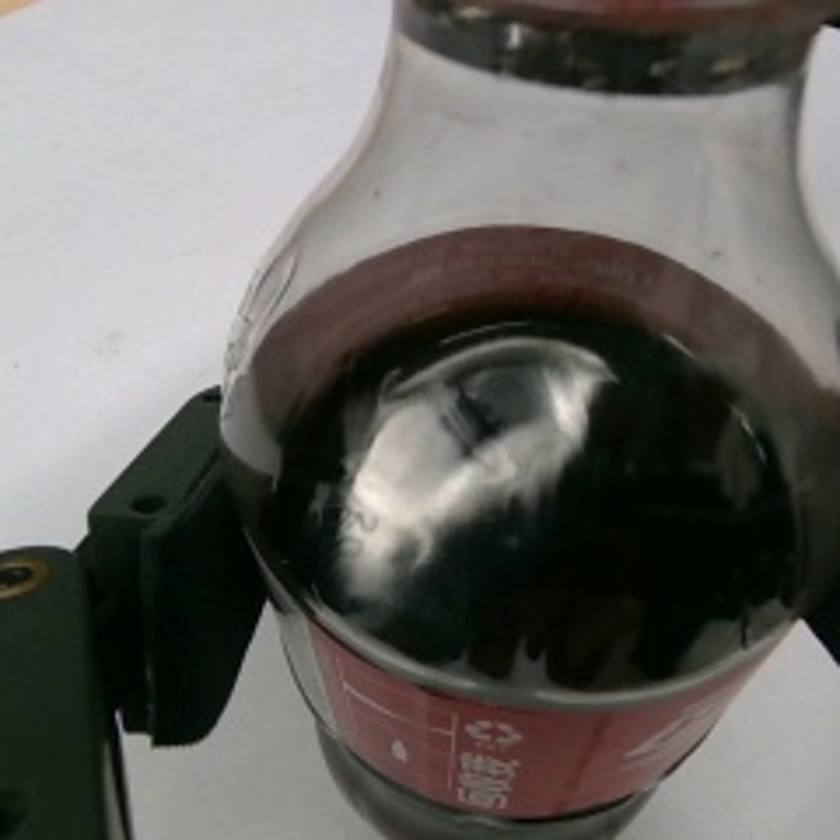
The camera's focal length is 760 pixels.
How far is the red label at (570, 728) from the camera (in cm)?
8.7
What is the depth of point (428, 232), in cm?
7.0
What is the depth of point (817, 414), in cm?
7.6
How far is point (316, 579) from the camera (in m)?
0.072
